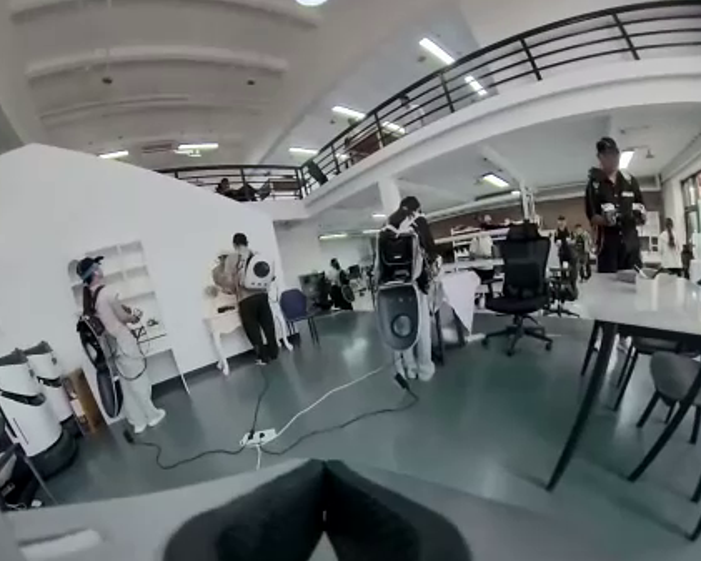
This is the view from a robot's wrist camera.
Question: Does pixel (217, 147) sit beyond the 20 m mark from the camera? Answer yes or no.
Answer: No

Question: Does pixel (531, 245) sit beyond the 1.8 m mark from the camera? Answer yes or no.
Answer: Yes

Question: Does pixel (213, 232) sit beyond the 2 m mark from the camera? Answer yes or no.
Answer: Yes

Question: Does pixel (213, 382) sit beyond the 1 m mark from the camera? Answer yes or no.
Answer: Yes

